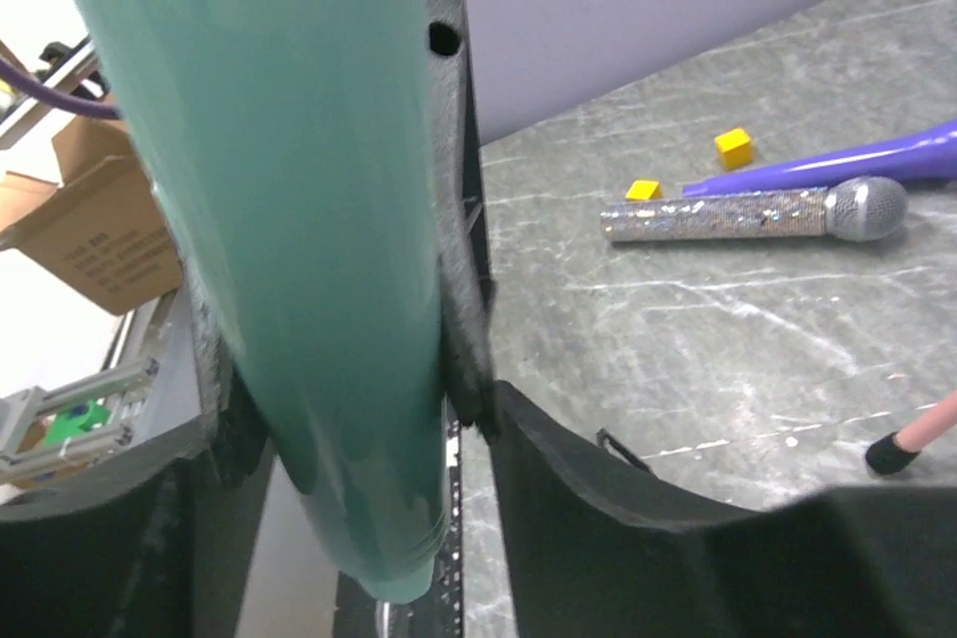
What's the straight-line gap from fingertip to the mint green microphone near (270, 89) in cm? No need to be exact.
10 centimetres
